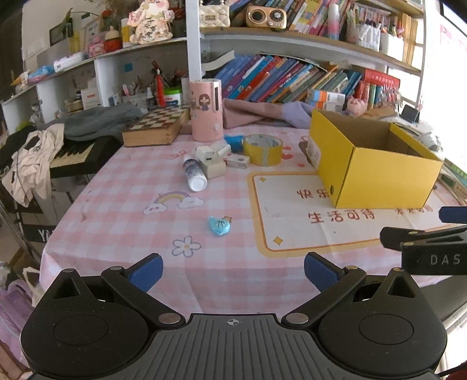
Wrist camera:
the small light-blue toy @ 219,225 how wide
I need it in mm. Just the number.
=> 31
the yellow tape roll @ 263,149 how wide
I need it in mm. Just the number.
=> 84
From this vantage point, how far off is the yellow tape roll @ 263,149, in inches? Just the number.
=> 17
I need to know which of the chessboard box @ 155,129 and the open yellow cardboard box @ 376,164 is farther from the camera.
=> chessboard box
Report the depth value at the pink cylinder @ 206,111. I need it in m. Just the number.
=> 0.51
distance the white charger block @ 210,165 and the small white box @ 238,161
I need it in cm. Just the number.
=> 7
